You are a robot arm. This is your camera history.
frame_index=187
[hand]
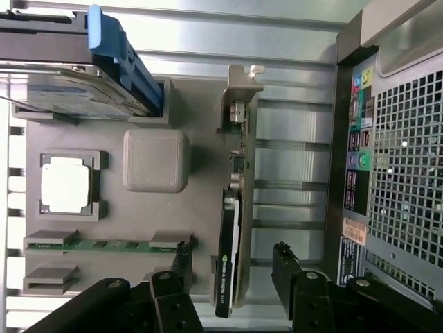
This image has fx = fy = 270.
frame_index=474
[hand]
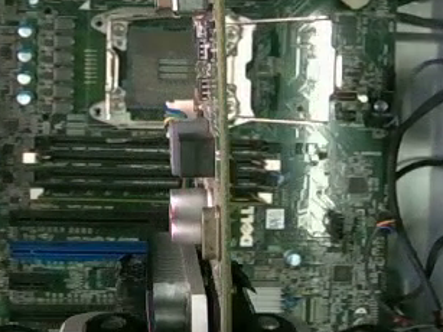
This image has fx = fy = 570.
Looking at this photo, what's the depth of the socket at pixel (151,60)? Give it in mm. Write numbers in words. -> three hundred forty-eight millimetres
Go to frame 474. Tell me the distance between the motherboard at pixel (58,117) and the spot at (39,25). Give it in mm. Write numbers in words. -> fifty-nine millimetres
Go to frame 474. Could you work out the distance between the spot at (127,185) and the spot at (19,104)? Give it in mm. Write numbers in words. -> eighty-five millimetres
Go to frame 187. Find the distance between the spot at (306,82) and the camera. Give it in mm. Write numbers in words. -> two hundred sixty-nine millimetres
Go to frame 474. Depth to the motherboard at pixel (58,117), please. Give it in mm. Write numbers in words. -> three hundred forty-seven millimetres
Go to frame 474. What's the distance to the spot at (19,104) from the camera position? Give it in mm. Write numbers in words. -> three hundred forty-two millimetres
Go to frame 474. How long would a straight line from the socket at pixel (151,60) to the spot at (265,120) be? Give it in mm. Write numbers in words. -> seventy-nine millimetres
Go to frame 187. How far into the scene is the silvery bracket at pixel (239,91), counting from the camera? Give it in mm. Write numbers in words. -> one hundred fifty millimetres
